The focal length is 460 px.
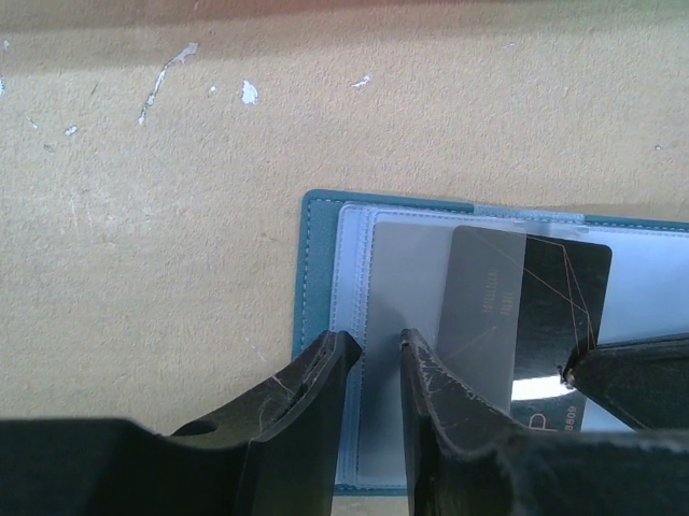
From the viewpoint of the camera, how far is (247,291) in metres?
0.15

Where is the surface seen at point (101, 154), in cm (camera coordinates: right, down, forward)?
(-7.3, -3.2, 14.9)

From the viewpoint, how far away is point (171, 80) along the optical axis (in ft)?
0.49

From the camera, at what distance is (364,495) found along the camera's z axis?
16.0 centimetres

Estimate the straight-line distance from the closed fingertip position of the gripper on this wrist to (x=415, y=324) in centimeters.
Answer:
1.6

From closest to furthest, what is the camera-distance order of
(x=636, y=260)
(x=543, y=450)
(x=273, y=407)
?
(x=543, y=450) < (x=273, y=407) < (x=636, y=260)

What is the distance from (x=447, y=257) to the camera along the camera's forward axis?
0.500 feet

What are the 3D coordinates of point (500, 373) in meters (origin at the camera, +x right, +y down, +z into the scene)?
(0.053, 0.039, 0.152)

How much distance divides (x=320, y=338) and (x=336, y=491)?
62mm

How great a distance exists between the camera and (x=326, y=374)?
0.10 metres

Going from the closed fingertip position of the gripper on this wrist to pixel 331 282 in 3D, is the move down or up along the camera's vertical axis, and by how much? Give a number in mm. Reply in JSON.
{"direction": "up", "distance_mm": 18}

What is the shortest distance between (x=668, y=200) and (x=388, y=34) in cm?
12.5

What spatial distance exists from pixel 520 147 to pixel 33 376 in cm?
17.6

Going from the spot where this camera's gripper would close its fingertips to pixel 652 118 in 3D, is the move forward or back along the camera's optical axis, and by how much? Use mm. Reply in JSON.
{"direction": "forward", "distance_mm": 18}

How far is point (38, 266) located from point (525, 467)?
0.520 ft

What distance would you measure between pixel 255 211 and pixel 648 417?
0.451ft

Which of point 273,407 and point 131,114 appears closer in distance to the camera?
point 273,407

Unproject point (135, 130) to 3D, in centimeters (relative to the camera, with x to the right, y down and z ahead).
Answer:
(-6.4, -3.9, 14.9)

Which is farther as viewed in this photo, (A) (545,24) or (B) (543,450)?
(A) (545,24)

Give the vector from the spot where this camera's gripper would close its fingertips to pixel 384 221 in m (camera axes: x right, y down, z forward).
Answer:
(0.005, -0.038, 0.005)

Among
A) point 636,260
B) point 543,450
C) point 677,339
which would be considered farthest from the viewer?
point 636,260

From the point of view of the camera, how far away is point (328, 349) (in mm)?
121

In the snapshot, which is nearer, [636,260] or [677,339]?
[677,339]

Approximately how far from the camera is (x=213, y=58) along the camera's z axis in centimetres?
15.0

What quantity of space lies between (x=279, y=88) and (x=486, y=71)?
0.07m

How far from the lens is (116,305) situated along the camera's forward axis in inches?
5.98

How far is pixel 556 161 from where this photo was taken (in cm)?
16.3
